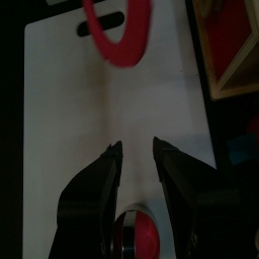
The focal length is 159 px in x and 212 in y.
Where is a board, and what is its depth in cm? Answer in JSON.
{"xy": [122, 101], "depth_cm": 22.5}
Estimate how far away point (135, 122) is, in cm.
21.8
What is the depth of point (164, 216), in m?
0.197
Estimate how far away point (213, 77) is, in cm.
20.6
